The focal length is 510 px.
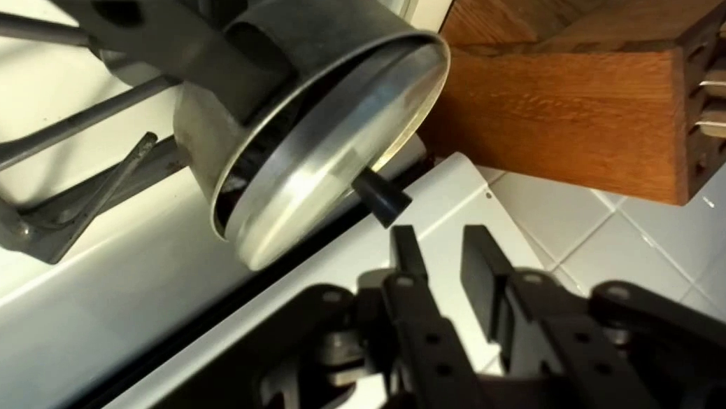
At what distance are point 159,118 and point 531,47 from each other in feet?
0.873

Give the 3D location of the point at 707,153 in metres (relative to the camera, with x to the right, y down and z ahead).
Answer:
(0.242, -0.036, 0.366)

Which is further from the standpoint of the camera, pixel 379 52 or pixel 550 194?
pixel 550 194

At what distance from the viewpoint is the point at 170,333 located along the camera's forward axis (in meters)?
0.362

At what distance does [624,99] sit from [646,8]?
79 millimetres

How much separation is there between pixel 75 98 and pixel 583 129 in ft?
1.102

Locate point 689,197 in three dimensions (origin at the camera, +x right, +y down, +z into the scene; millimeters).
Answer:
(225, -5, 360)

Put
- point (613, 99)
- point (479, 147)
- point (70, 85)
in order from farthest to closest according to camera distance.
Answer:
1. point (479, 147)
2. point (613, 99)
3. point (70, 85)

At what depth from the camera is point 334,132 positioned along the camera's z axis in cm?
21.0

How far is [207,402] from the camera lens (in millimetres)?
87

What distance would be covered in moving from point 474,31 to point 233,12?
9.50 inches

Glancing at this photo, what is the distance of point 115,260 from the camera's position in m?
0.370

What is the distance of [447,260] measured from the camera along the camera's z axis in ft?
1.274

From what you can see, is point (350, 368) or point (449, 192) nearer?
point (350, 368)

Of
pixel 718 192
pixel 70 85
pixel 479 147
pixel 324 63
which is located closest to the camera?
pixel 324 63

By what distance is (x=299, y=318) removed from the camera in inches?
4.35

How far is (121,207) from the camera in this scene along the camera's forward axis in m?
0.344

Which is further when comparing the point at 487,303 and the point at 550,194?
the point at 550,194

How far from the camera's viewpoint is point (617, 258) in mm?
766

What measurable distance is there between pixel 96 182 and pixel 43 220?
0.037 meters

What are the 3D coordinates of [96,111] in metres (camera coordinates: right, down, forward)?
(-0.119, -0.042, 0.225)

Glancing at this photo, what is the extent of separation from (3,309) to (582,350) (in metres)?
0.366

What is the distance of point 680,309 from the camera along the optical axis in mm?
114
